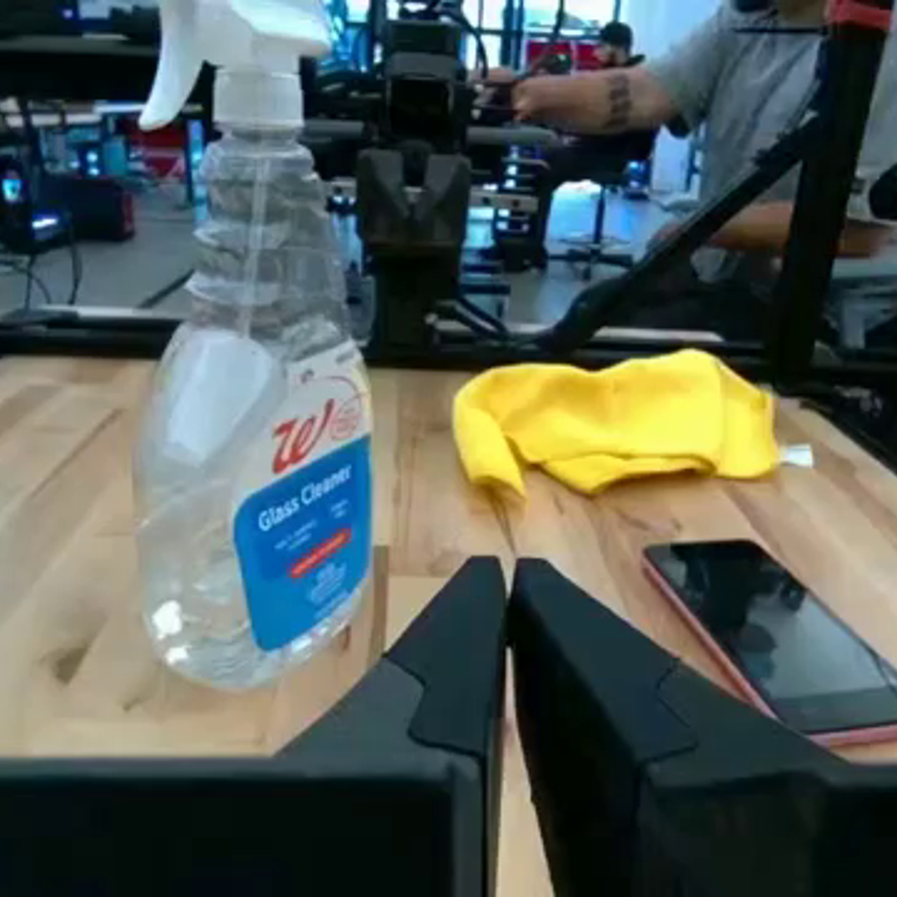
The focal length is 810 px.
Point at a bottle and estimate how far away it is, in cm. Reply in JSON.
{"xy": [250, 464], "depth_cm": 31.5}
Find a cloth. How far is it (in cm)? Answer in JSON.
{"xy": [661, 414], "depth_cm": 60.0}
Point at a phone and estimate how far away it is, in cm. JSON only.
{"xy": [798, 661], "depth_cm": 37.0}
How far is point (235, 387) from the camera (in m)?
0.306
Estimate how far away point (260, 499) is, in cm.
32.2
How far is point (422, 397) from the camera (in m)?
0.688
